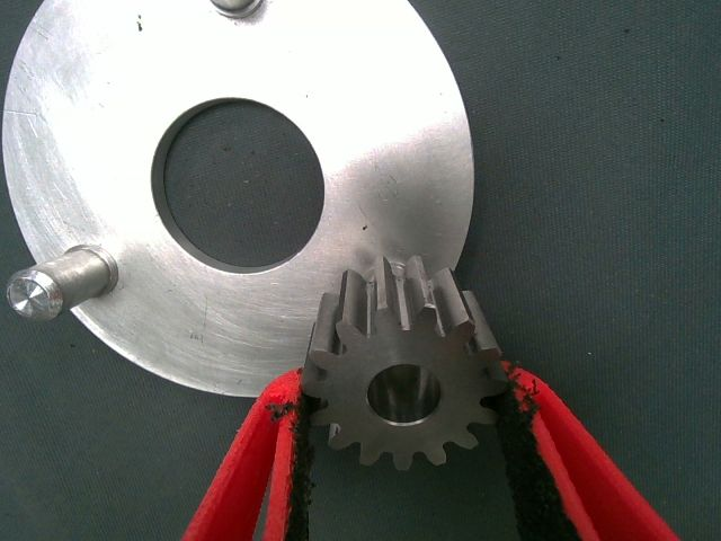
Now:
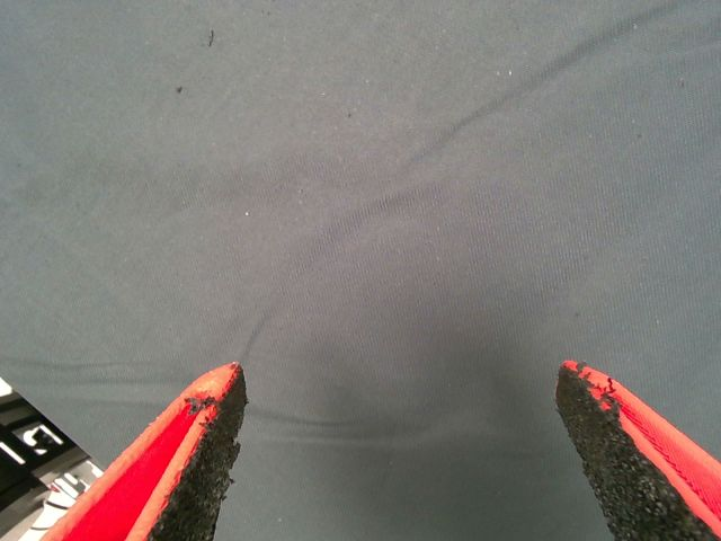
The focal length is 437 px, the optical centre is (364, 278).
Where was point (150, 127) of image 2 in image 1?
out of view
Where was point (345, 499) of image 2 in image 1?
out of view
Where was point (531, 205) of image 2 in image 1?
out of view
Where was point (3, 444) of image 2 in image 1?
out of view
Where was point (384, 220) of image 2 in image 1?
out of view
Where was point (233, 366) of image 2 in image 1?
on the gripper
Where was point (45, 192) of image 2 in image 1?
out of view
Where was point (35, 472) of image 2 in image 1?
out of view
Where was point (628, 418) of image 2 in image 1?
on the gripper
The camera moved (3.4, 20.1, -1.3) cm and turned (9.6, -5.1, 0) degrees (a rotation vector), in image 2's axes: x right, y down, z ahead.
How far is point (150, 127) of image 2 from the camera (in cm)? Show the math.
In image 1: out of view, so can't triangulate
Estimated depth ≈ 17.2 cm
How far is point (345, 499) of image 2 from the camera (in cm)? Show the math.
In image 1: out of view, so can't triangulate
Estimated depth ≈ 18.5 cm
